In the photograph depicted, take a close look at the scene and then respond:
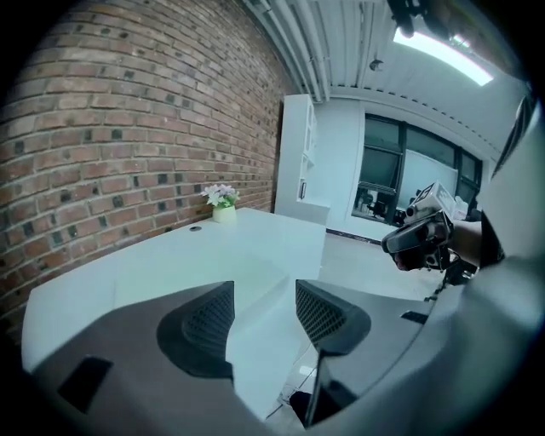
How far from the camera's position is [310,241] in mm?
551

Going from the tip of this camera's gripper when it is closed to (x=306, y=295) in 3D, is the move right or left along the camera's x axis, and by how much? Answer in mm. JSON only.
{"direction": "right", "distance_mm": 18}

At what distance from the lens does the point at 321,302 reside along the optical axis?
6.5cm

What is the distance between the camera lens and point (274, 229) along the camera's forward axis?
637 millimetres

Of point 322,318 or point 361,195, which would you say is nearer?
point 322,318

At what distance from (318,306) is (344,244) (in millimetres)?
2380

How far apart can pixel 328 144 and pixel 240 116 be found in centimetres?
192.6

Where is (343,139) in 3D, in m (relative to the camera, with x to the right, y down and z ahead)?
(1.332, -1.429, 1.930)

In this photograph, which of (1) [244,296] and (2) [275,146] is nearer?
(1) [244,296]

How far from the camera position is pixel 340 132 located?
191.4 centimetres

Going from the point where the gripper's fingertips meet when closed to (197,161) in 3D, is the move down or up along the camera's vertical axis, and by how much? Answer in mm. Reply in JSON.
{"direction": "up", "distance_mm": 342}

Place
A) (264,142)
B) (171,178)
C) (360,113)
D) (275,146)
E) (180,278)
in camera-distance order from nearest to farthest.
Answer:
1. (180,278)
2. (171,178)
3. (264,142)
4. (275,146)
5. (360,113)

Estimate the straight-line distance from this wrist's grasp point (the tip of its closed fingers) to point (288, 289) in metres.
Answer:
0.224

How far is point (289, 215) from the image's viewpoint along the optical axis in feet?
4.706

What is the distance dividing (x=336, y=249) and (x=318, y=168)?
1466mm

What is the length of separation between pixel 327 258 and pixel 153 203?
186.2 cm

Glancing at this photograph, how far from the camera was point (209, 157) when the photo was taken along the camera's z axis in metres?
0.632

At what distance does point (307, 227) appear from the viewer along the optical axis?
2.303 ft

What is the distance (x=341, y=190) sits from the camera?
7.146 ft

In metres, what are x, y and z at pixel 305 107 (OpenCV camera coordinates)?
(0.362, -1.136, 1.059)

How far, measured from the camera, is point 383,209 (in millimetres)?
2144

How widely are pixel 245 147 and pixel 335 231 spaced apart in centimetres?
226.4

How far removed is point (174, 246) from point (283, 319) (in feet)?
1.393

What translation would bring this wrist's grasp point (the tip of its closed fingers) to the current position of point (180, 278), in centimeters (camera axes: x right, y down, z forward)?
(-23.7, 10.2, 16.5)

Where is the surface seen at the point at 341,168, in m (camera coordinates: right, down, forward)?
(1.307, -0.908, 2.079)

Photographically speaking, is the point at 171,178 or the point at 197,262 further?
the point at 171,178

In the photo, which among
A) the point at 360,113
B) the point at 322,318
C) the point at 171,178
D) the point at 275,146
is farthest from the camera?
the point at 360,113
